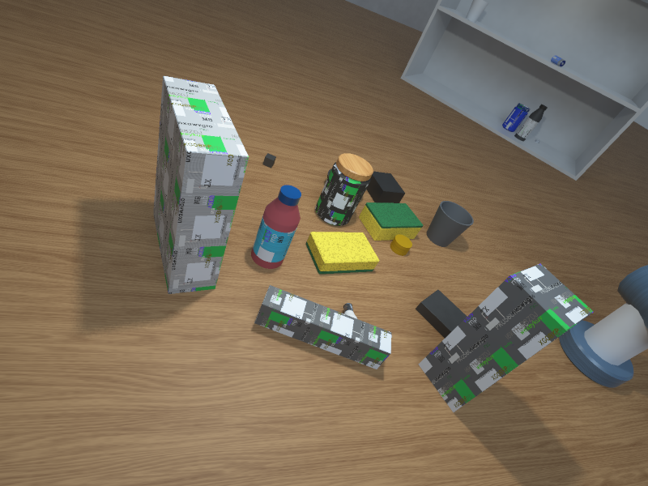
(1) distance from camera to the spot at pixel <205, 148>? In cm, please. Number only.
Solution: 34.9
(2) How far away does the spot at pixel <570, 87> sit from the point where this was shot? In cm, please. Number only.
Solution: 164.6
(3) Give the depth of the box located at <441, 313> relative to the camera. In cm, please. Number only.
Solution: 60.0
